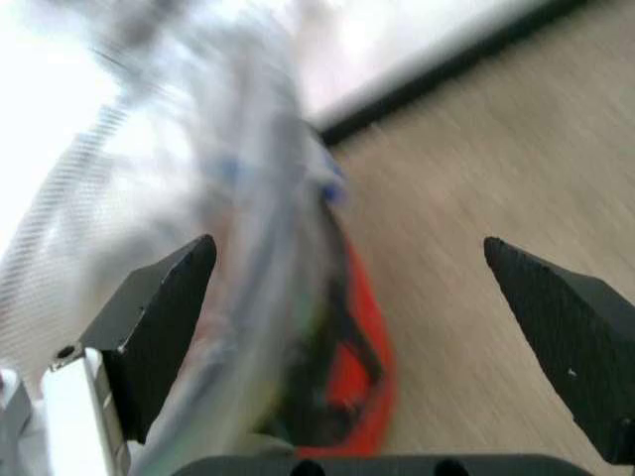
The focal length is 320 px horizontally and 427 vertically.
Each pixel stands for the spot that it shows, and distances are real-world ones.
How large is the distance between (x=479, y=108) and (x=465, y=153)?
5.0 cm

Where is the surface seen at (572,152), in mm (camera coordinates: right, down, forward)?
(271, -70, 337)

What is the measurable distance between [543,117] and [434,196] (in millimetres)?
135

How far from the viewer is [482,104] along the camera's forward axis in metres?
0.404

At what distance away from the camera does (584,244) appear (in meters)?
0.304

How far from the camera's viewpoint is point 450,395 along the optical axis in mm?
306

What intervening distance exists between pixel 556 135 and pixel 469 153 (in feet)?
0.285

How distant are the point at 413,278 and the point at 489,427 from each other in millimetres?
135

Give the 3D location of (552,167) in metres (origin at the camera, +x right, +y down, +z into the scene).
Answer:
(0.253, -0.059, 0.343)

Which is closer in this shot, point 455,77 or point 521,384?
point 521,384

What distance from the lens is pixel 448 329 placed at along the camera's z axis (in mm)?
333

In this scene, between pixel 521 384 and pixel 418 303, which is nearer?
pixel 521 384

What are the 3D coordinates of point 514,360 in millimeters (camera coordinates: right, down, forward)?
(184, 83, 297)

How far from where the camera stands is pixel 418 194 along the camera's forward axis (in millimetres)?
408

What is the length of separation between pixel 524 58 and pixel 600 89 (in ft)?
0.280

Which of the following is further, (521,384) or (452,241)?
(452,241)

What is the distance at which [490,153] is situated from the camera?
382 mm

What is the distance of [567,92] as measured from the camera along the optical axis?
1.184ft

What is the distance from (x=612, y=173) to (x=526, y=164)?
7.3 cm

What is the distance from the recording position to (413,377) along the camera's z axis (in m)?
0.328

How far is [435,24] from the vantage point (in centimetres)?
37.6
